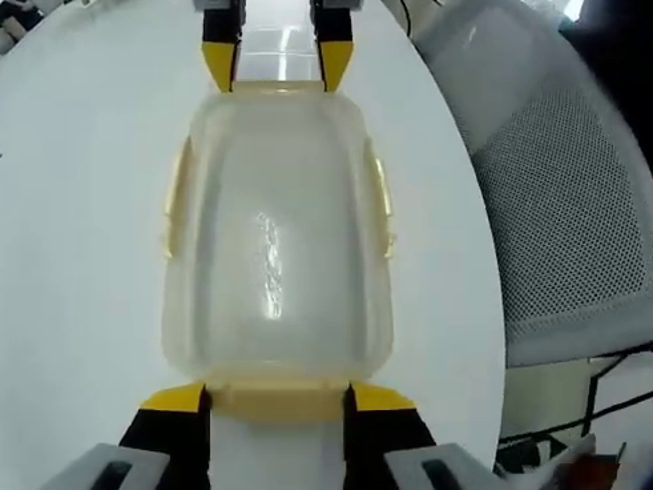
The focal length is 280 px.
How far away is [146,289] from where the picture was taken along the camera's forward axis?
16.5 centimetres

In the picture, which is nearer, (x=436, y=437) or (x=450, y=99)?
(x=436, y=437)

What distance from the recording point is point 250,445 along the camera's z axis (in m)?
0.142

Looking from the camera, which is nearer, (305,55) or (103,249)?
(103,249)

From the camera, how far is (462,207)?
0.226 m

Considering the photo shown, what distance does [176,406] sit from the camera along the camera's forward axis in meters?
0.075

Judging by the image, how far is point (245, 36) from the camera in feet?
0.930

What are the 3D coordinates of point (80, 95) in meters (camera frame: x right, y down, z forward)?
(-0.314, -0.206, 0.223)

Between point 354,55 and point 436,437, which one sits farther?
point 354,55

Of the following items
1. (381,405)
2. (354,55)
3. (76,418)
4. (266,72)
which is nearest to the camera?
(381,405)

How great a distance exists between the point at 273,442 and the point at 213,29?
0.851 feet

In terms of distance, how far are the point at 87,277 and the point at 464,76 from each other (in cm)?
46.8

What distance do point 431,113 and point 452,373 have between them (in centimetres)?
25.0

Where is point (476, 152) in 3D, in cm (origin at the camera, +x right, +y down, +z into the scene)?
(18.1, -10.8, 28.7)

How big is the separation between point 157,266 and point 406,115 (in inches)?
10.37

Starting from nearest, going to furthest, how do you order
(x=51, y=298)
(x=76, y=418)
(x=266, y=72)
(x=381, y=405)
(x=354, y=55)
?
(x=381, y=405), (x=76, y=418), (x=51, y=298), (x=266, y=72), (x=354, y=55)

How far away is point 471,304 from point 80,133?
41.6cm

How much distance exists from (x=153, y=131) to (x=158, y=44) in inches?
7.74

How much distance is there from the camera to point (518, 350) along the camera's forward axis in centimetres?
19.3

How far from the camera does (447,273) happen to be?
20.2 centimetres

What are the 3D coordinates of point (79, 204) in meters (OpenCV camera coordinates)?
(-0.217, -0.039, 0.177)

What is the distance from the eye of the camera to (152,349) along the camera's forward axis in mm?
152

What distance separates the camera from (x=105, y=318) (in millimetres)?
152
